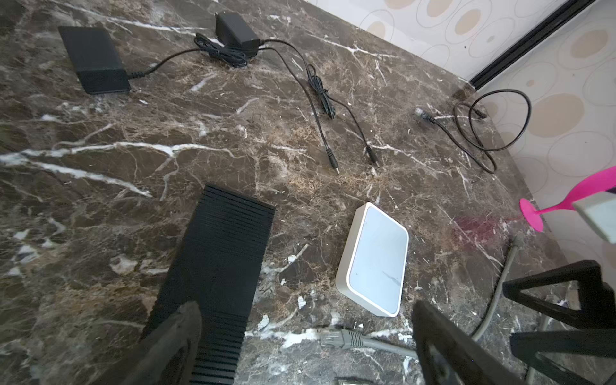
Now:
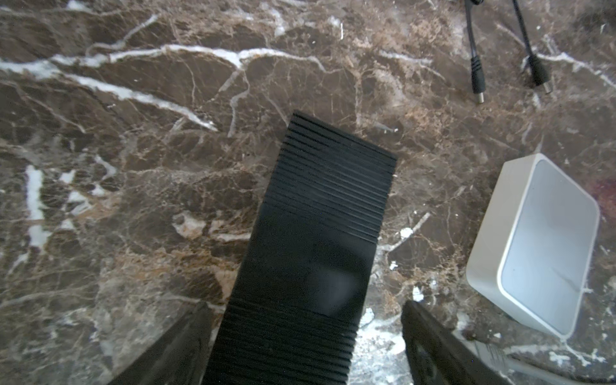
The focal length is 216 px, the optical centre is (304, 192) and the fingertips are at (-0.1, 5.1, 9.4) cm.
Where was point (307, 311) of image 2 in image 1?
[209, 310]
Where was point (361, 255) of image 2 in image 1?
[250, 270]
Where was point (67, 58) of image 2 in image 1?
[36, 151]
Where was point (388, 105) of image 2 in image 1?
[277, 176]
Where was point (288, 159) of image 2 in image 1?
[200, 212]
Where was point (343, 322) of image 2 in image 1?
[235, 315]
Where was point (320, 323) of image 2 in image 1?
[219, 318]
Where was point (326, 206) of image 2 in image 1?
[226, 240]
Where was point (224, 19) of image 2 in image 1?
[163, 126]
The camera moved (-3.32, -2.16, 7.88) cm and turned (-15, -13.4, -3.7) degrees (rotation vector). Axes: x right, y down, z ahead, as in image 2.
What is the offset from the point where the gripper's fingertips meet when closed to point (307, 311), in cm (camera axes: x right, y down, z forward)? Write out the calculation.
Same point in image 1: (209, 310)
Lens distortion: small
Corrected for the turn = (209, 310) rotated by (15, 13.4, 3.7) degrees = (266, 235)
Disparity in y = 235 - 311 = -76 px
Pixels from centre = 235 - 192 = 43 px
Depth = (focal length * move down - pixels from centre * move ahead) / disparity = (216 * (-2.16) - 43 * 7.88) / (-76) = (-466.56 - 338.84) / (-76) = -805.4 / (-76) = 10.6 cm
Right of the camera: about 0.1 cm
Down from the camera: about 5.5 cm
Offset = (right, down, depth) - fingertips = (0.1, 5.5, 10.6) - (-0.1, 5.1, 9.4) = (0.2, 0.4, 1.2) cm
Is that point where the fingertips would close? maybe
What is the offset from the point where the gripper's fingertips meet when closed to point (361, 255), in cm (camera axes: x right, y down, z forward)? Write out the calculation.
Same point in image 1: (250, 270)
Lens distortion: small
Corrected for the turn = (250, 270) rotated by (15, 13.4, 3.7) degrees = (301, 207)
Disparity in x = 301 - 361 = -60 px
Pixels from centre = 301 - 304 = -3 px
Depth = (focal length * move right - pixels from centre * move ahead) / disparity = (216 * (-3.32) - (-3) * 7.88) / (-60) = (-717.12 - (-23.64)) / (-60) = -693.48 / (-60) = 11.6 cm
Right of the camera: about 3.0 cm
Down from the camera: about 3.2 cm
Offset = (right, down, depth) - fingertips = (3.0, 3.2, 11.6) - (-0.1, 5.1, 9.4) = (3.1, -1.9, 2.2) cm
Is that point where the fingertips would close? no
